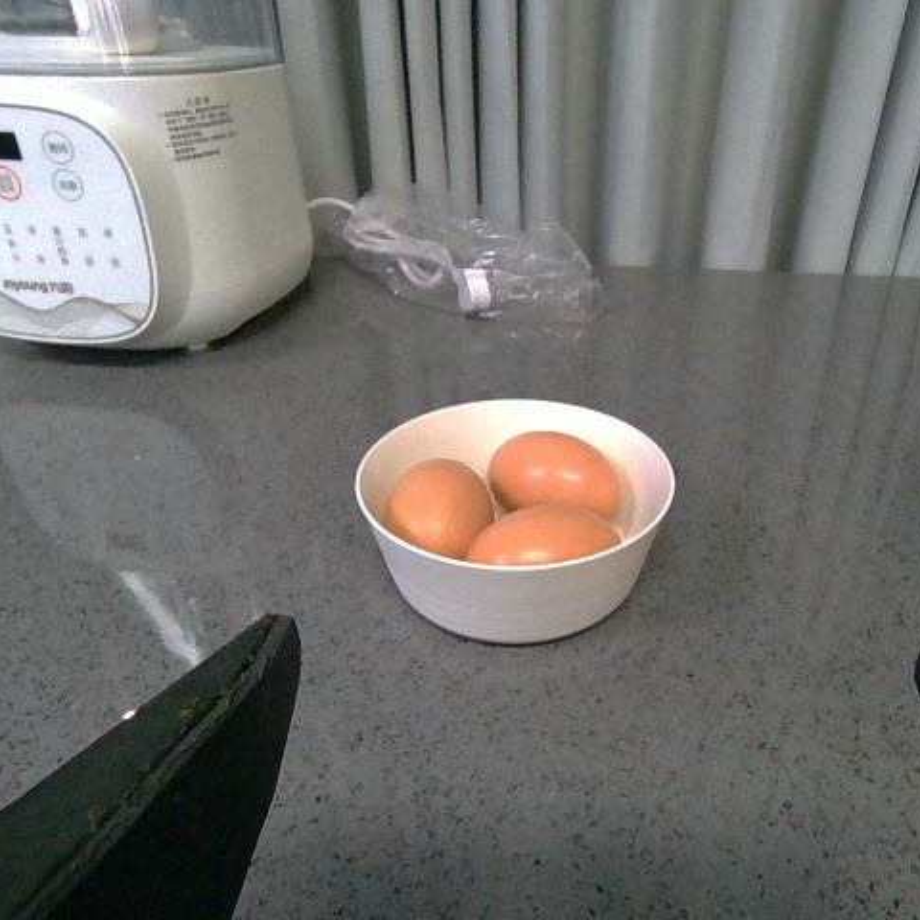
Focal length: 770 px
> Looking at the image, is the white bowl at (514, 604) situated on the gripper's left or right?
Looks like left.
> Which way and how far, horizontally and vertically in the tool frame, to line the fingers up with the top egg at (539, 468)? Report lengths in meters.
Move the gripper 0.007 m left and 0.082 m down.
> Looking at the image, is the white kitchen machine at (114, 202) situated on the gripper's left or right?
Looks like left.
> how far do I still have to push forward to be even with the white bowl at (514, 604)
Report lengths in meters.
Around 0.118 m forward.
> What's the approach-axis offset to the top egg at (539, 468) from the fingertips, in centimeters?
It's 18.8 cm.
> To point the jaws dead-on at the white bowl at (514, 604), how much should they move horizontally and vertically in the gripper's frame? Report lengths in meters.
Shift 0.015 m left and 0.093 m down.
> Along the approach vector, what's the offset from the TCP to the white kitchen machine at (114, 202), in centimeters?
Still 35.4 cm.
